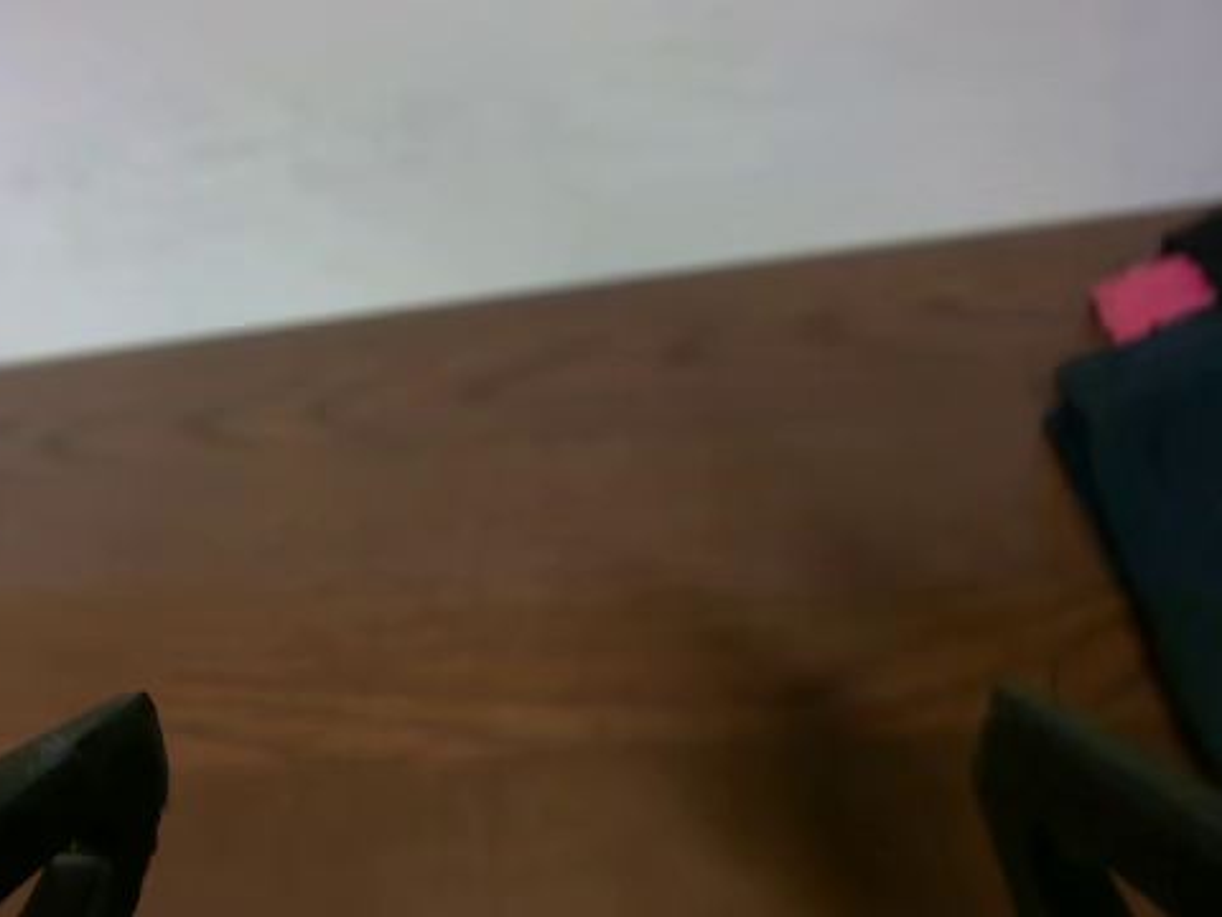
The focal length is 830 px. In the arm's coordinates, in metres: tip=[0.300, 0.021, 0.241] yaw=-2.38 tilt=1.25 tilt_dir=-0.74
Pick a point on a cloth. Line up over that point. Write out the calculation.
Cloth: at (1218, 421)
Where the gripper would land: below the picture
Error right in the picture ~ 0.244 m
Error up in the picture ~ 0.222 m
Picture right, in the arm's axes = (cos(yaw), sin(yaw)) = (cos(-2.38), sin(-2.38)) = (-0.724, -0.690)
Picture up, in the arm's axes = (-sin(yaw), cos(yaw)) = (0.690, -0.724)
Move = error right * picture right + error up * picture up = 0.244 * (-0.724, -0.690) + 0.222 * (0.690, -0.724) = (-0.023, -0.329) m
New position = tip + move = (0.300, 0.021) + (-0.023, -0.329) = (0.277, -0.308) m
Length of the move = sqrt((-0.023)**2 + (-0.329)**2) = 0.330 m
Already lined up (within 0.02 m)? 0.330 >= 0.02, so no
